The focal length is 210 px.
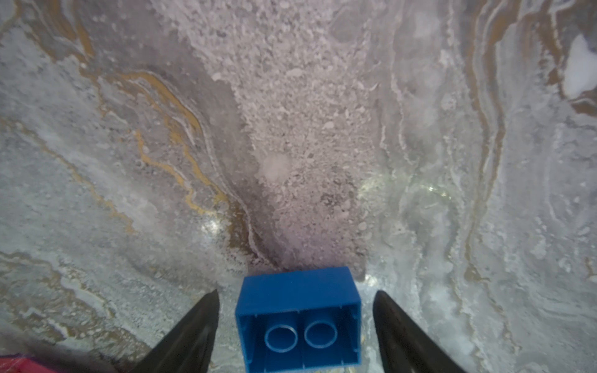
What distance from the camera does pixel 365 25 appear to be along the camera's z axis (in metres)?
0.07

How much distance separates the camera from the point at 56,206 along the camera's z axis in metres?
0.09

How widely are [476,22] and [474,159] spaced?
48 millimetres

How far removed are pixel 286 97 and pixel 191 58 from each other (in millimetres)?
37

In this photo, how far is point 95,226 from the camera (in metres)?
0.09

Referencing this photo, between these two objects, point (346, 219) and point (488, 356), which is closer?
point (346, 219)

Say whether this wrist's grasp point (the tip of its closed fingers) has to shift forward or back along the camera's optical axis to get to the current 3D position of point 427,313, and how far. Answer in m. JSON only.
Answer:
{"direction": "forward", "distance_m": 0.017}

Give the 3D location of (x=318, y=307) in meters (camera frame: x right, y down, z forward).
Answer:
(0.008, 0.044, 0.079)

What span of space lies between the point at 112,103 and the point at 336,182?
3.63 inches

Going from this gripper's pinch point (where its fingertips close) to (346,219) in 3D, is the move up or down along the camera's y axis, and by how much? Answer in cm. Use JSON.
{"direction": "up", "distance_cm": 3.5}

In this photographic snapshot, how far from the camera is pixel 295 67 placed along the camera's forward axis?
78 millimetres

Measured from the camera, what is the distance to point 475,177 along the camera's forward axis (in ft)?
0.30

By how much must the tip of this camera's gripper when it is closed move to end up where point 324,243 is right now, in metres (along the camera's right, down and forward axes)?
(0.014, -0.024, 0.004)

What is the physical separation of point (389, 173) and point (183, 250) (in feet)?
0.32

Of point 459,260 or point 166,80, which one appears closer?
point 166,80

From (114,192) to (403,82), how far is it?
12.5 cm

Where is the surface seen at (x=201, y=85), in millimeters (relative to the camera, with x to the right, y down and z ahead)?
(-36, -34, 79)

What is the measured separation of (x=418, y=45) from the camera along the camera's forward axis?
0.08 metres

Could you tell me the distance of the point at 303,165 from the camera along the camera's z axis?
88 millimetres

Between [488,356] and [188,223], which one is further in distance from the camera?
[488,356]

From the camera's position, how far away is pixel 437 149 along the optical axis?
0.289ft

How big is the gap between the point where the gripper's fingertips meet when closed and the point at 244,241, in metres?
0.04

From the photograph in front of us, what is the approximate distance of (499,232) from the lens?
10.0 centimetres

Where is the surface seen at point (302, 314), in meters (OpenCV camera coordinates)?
(0.003, 0.051, 0.087)

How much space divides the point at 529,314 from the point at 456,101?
0.395ft
